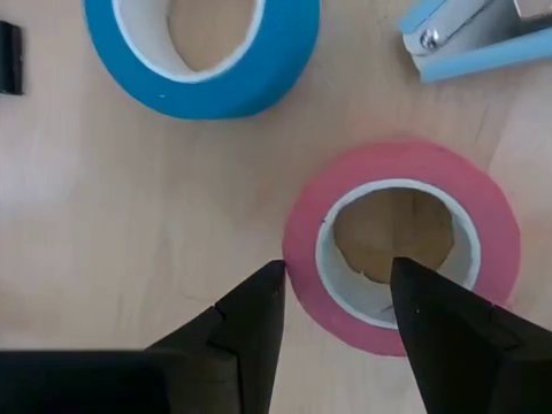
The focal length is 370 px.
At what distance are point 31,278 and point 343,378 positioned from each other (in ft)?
0.452

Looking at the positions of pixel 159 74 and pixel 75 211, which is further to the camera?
pixel 75 211

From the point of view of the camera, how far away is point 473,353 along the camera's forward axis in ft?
0.203

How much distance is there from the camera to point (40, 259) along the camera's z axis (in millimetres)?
163

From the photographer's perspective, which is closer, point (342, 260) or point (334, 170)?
point (334, 170)

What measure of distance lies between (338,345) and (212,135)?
0.286 ft

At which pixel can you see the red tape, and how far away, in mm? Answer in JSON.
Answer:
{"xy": [403, 246], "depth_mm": 120}

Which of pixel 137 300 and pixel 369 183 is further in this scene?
pixel 137 300

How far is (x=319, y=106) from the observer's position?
4.61 inches

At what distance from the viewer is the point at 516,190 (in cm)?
10.6

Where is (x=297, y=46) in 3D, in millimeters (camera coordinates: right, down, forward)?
(6, -42, 98)

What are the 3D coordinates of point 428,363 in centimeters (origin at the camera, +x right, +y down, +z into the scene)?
(3.4, 3.4, 7.9)

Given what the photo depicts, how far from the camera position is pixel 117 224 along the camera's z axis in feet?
0.486

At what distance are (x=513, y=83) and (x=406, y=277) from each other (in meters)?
0.064

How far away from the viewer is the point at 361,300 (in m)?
0.111

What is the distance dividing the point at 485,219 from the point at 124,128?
12.1cm

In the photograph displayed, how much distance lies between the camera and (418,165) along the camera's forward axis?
9.2cm

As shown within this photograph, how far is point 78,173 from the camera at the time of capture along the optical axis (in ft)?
0.484
